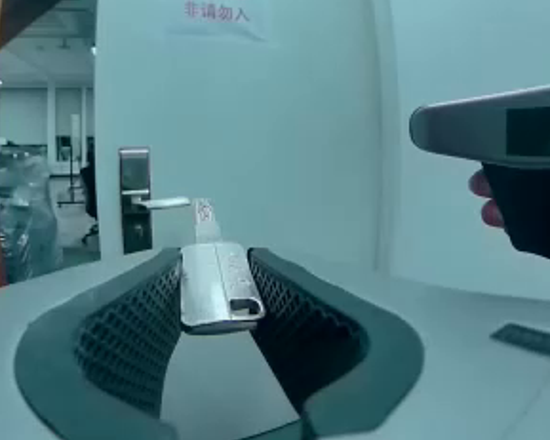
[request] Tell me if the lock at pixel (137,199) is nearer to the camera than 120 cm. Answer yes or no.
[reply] Yes.
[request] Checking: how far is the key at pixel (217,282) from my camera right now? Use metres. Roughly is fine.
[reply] Approximately 0.10 m.
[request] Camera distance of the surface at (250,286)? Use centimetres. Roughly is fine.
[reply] Close to 10 cm.
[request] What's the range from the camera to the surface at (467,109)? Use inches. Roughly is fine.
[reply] It's about 5 in away.
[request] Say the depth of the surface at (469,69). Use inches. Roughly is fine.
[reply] Roughly 25 in.
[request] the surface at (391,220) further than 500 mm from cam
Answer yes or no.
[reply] Yes.
